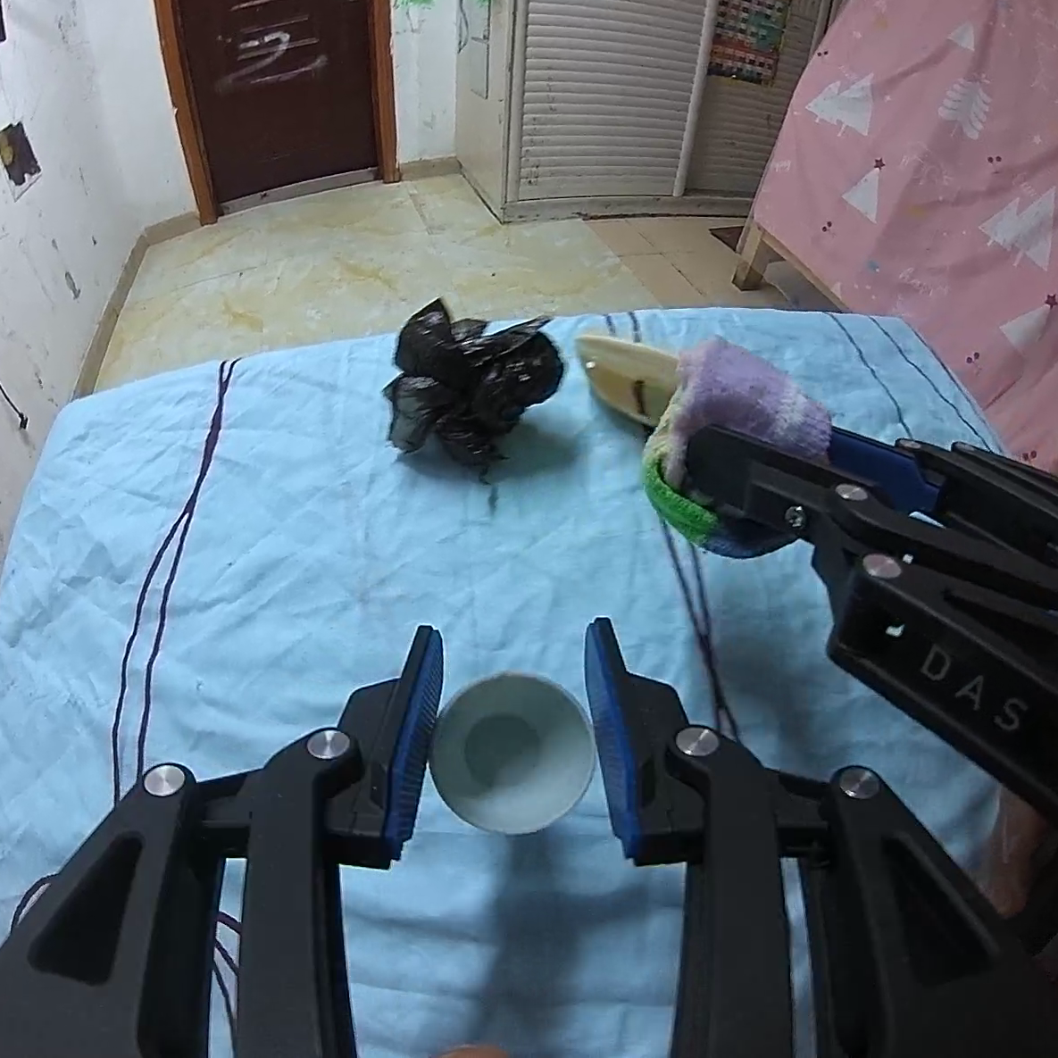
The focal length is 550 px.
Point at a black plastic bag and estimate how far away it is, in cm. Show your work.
Position in the image: (465, 387)
Edge pixels: (394, 361), (540, 402)
Size in the image = sqrt((540 - 394)^2 + (402 - 361)^2) = 152 px
Physical size: about 6.2 cm
Depth = focal length * physical size / size in the image = 550 * 6.2 / 152 = 22.4 cm
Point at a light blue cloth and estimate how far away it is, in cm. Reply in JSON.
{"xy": [327, 544], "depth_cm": 19.9}
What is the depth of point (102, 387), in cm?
131.7
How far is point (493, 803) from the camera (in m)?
0.094
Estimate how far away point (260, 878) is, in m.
0.048
